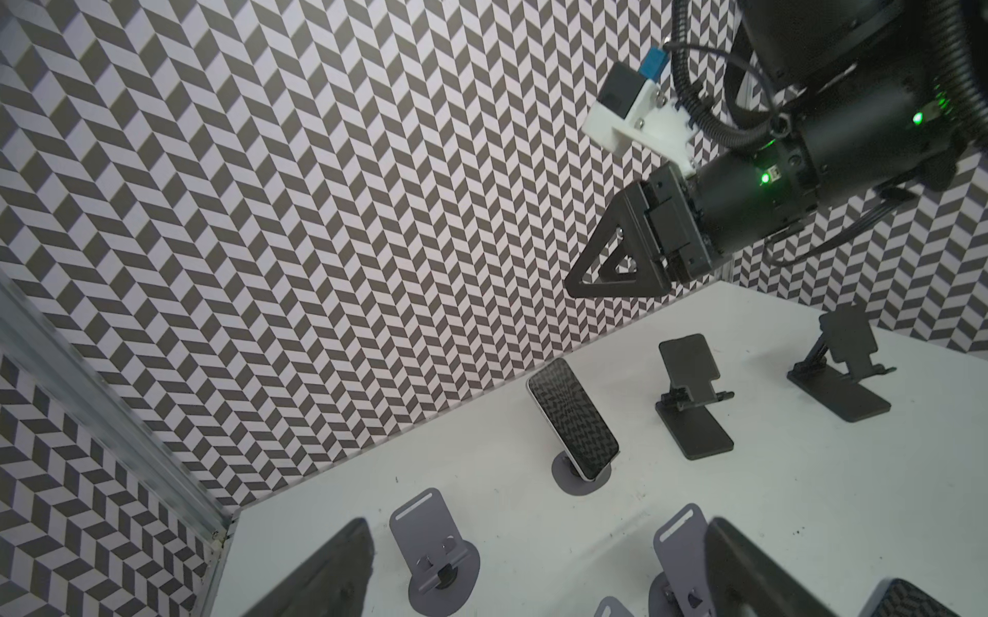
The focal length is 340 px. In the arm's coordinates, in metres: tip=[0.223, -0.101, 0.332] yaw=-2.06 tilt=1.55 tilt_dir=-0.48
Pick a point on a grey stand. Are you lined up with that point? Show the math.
Grey stand: at (567, 478)
Spot straight below the gripper: below the picture
Gap right in the picture ~ -0.002 m
Gap up in the picture ~ 0.273 m
Picture right, in the arm's axes = (cos(yaw), sin(yaw)) = (cos(-2.06), sin(-2.06)) = (-0.470, -0.883)
Picture up, in the arm's axes = (-sin(yaw), cos(yaw)) = (0.883, -0.470)
Move = gap right * picture right + gap up * picture up = -0.002 * (-0.470, -0.883) + 0.273 * (0.883, -0.470) = (0.242, -0.127) m
Target = tip + move = (0.223, -0.101) + (0.242, -0.127) = (0.465, -0.228) m
Length of the move = sqrt(0.242**2 + (-0.127)**2) = 0.273 m
Lined up (within 0.02 m)? 0.273 >= 0.02, so no
